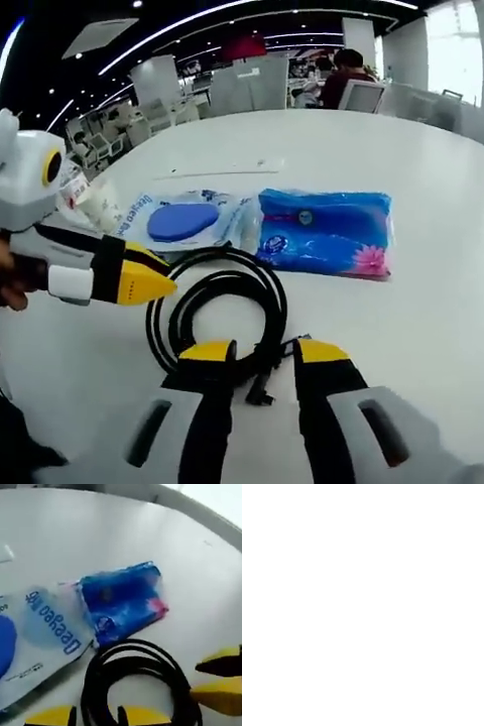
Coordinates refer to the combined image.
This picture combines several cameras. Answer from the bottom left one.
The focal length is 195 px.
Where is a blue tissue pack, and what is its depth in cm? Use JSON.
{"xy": [121, 597], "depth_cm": 23.3}
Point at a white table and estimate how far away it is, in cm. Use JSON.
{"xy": [205, 574], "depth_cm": 43.3}
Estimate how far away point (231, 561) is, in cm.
65.1
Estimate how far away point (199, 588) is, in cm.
36.1
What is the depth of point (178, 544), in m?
0.531
